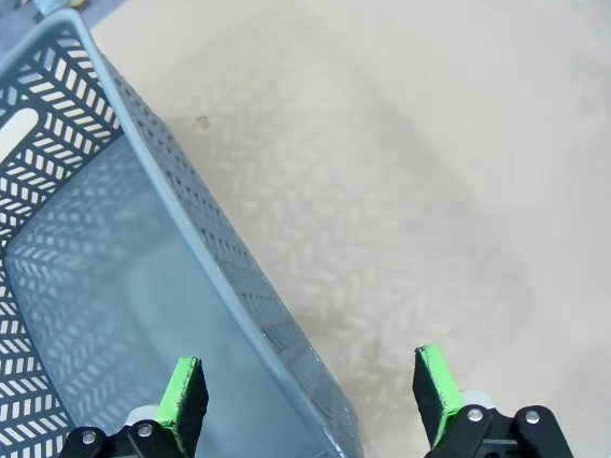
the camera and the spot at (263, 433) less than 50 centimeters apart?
yes
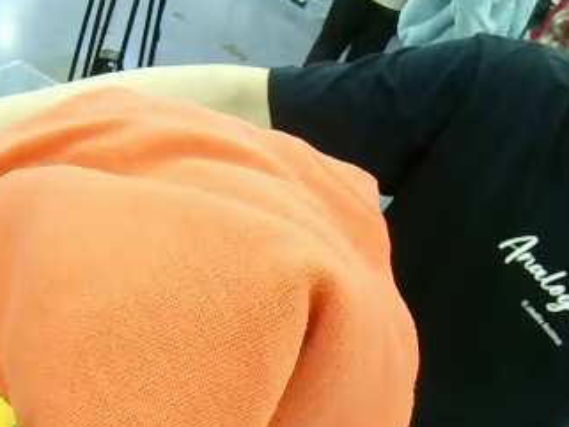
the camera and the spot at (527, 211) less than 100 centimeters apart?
yes
